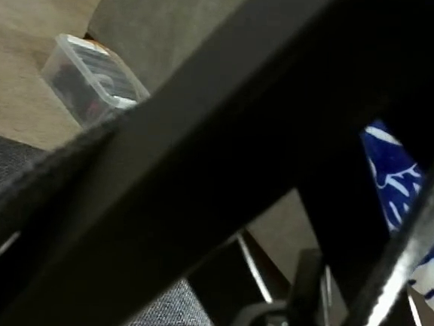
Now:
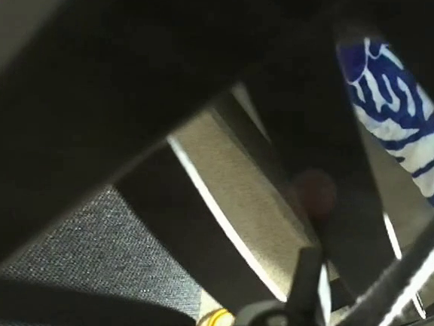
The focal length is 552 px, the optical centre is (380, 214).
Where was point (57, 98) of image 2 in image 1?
[174, 196]
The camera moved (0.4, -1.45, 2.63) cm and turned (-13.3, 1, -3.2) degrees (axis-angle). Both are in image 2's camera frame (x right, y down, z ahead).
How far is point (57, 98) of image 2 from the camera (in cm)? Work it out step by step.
In image 1: (174, 196)
Lens distortion: small
With the camera's turn undone = (174, 196) rotated by (13.3, -1, 3.2) degrees = (160, 51)
Parallax in x = 160 - 57 = 103 px
Pixels from centre = 160 - 380 = -220 px
Depth = (focal length · move right - pixels from centre · move ahead) / parallax = (552 · 0.4 - (-220) · 2.63) / 103 = (220.8 - (-578.6)) / 103 = 799.4 / 103 = 7.8 cm
